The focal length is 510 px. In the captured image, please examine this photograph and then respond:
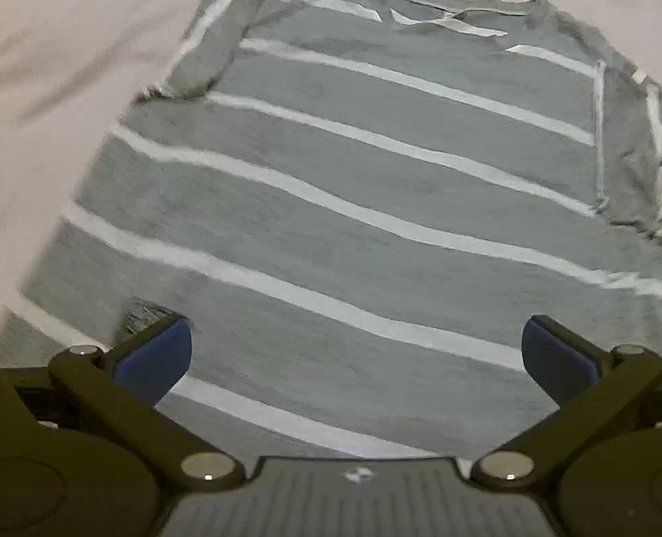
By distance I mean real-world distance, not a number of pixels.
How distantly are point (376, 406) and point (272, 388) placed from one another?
0.201ft

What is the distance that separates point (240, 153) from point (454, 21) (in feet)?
0.853

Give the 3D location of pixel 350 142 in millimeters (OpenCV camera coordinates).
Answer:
(15, -97, 389)

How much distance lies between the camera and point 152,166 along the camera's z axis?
1.165 ft

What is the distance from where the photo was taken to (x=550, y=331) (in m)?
0.120

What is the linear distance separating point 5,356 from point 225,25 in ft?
1.149

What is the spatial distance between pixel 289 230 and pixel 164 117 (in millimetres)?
153

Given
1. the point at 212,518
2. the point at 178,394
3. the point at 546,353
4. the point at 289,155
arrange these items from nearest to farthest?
the point at 212,518, the point at 546,353, the point at 178,394, the point at 289,155

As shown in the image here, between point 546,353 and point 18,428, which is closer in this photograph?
point 18,428

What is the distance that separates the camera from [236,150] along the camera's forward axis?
373 mm

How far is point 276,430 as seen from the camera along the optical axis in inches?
11.15

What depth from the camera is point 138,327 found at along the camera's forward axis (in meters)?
0.305

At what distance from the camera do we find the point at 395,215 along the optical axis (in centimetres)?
35.7

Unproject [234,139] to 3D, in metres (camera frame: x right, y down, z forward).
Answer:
(-0.075, -0.098, 0.380)

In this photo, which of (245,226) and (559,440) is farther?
(245,226)

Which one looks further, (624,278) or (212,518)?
(624,278)

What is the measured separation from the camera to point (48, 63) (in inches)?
16.36

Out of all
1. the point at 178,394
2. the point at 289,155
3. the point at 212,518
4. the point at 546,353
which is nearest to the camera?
the point at 212,518

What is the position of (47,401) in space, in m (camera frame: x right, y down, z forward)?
(-0.056, 0.028, 0.088)

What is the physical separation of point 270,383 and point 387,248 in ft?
0.392

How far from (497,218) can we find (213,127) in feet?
0.754

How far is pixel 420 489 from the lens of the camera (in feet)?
0.197

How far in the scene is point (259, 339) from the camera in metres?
0.306
